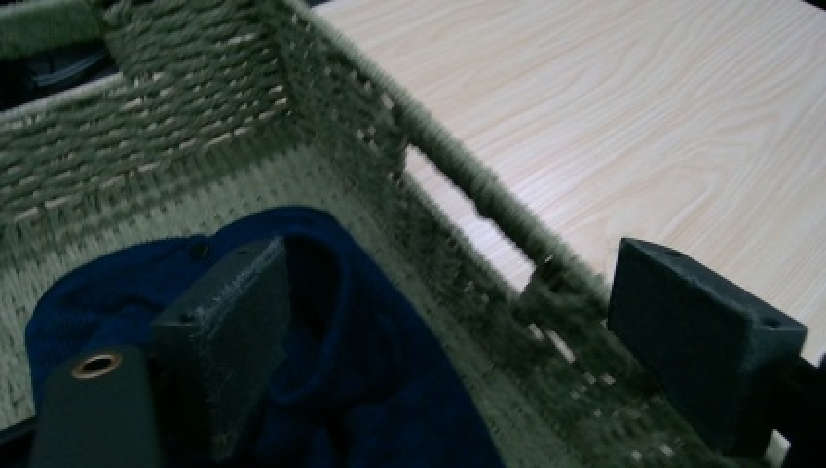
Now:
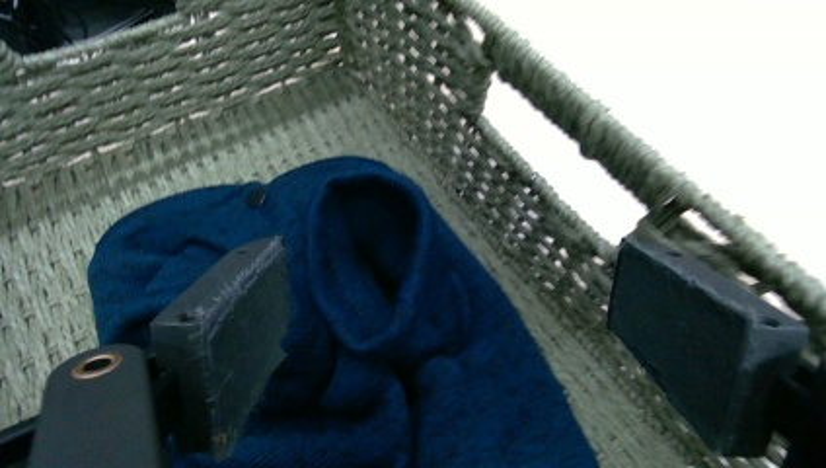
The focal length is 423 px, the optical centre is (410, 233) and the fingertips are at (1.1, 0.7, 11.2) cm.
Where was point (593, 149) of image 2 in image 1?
[485, 211]
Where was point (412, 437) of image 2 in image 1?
out of view
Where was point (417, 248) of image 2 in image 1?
[338, 303]
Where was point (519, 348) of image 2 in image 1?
[446, 388]
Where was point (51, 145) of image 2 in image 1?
out of view
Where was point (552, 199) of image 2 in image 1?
[466, 250]
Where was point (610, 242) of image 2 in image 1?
[516, 291]
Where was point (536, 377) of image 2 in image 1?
[462, 416]
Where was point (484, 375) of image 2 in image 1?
[412, 417]
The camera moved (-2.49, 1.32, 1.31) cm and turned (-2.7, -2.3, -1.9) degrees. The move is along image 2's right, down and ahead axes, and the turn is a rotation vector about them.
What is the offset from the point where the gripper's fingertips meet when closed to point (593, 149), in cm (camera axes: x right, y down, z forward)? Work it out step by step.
Match in image 1: (485, 211)
Lens distortion: small
Without the rotation = (485, 211) rotated by (2.7, 2.3, 1.9) degrees = (504, 194)
Disparity in x = 504 - 593 = -89 px
Pixels from centre = 504 - 410 = 94 px
Depth = (focal length * move right - pixels from centre * move ahead) / disparity = (423 * (-2.49) - 94 * 1.31) / (-89) = (-1053.27 - 123.14) / (-89) = -1176.41 / (-89) = 13.2 cm
Right of the camera = (x - centre x) * depth / focal length = (593 - 410) * 13.2 / 423 = 5.7 cm
Down from the camera = (y - centre y) * depth / focal length = (149 - 233) * 13.2 / 423 = -2.6 cm
Offset = (right, down, depth) - fingertips = (5.7, -2.6, 13.2) - (1.1, 0.7, 11.2) = (4.6, -3.3, 2.0) cm
Between the fingers? no
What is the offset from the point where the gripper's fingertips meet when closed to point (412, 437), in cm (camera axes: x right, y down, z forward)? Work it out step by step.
Match in image 1: out of view, so can't triangulate
Estimated depth ~ 15.5 cm
Right of the camera = (x - centre x) * depth / focal length = (412 - 410) * 15.5 / 423 = 0.1 cm
Down from the camera = (y - centre y) * depth / focal length = (437 - 233) * 15.5 / 423 = 7.5 cm
Offset = (right, down, depth) - fingertips = (0.1, 7.5, 15.5) - (1.1, 0.7, 11.2) = (-1.0, 6.8, 4.3) cm
Between the fingers? no
